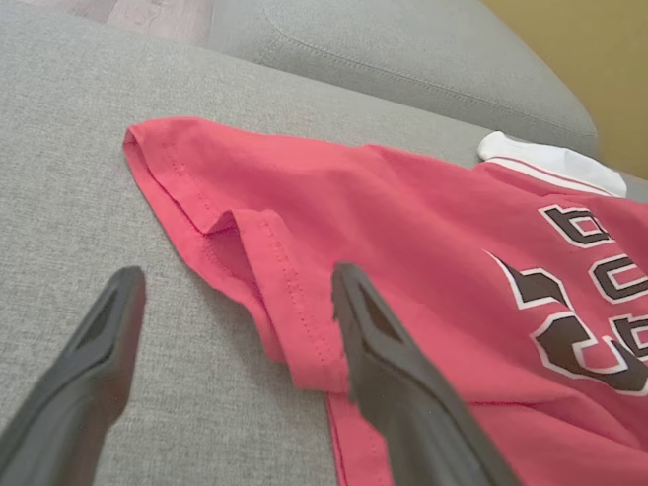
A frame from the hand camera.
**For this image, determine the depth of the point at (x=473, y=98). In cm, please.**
Approximately 68.1 cm.

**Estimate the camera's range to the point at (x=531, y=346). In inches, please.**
It's roughly 9.0 in from the lens.

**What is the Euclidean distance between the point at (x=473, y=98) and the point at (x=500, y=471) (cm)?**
Straight line: 67.7 cm.

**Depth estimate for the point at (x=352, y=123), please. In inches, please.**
14.3 in.

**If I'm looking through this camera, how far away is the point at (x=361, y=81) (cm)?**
Roughly 62.8 cm from the viewpoint.

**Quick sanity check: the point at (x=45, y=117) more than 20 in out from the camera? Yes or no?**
No

